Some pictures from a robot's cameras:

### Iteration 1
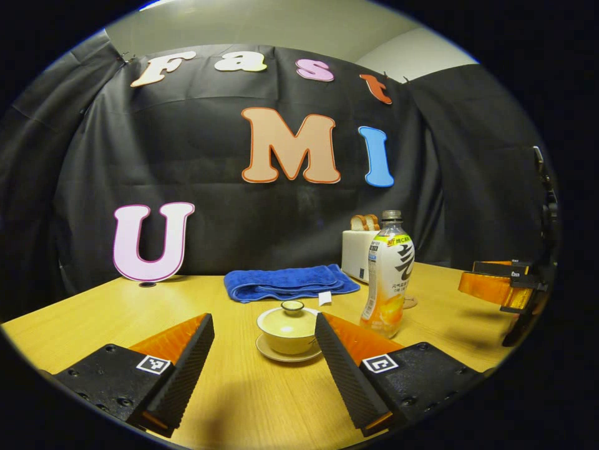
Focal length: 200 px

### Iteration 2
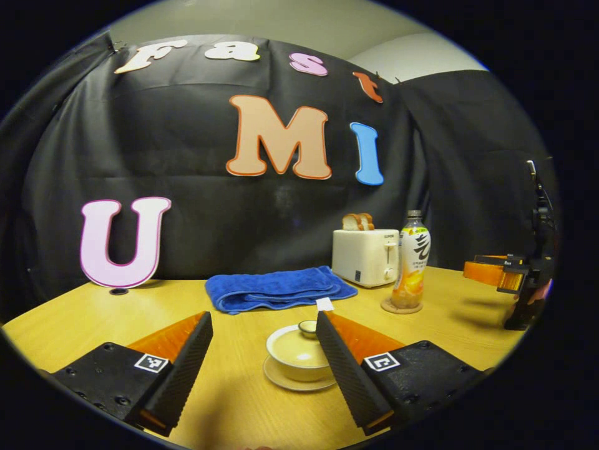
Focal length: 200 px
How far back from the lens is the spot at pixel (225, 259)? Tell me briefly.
It's roughly 54.2 cm from the lens.
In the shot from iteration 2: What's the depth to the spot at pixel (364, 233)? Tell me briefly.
It's 48.7 cm away.
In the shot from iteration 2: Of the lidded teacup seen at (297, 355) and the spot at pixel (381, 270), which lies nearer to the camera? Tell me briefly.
Pretty sure it's the lidded teacup seen at (297, 355).
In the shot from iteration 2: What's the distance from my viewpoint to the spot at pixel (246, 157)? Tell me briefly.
I'd say 52.6 cm.
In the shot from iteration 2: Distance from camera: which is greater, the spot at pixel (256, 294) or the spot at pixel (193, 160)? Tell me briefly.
The spot at pixel (193, 160), I'd say.
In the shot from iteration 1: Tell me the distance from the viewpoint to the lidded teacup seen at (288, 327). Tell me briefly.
About 19.0 cm from the camera.
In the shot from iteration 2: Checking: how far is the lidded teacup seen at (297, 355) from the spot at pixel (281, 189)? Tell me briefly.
Around 51.8 cm.
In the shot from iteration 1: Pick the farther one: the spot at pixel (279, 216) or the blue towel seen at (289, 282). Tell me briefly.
My answer is the spot at pixel (279, 216).
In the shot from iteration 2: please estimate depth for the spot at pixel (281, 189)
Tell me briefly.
The depth is 58.6 cm.
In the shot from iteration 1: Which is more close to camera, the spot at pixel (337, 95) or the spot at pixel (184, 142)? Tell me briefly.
It looks like the spot at pixel (184, 142) is nearer.
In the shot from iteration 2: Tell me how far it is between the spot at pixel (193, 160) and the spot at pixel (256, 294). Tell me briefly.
approx 43.1 cm
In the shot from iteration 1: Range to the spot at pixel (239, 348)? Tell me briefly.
Somewhere near 21.2 cm.
